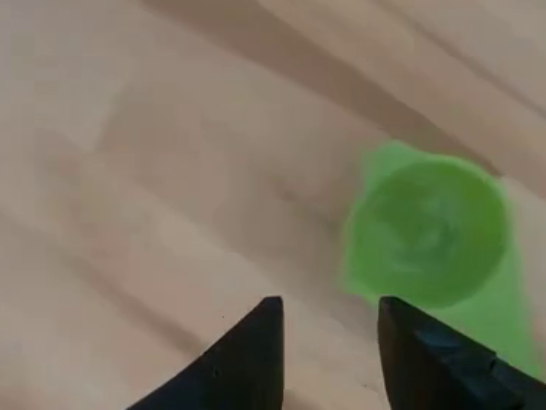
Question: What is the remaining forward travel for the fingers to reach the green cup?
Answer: 0.097 m.

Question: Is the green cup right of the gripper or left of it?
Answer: Right.

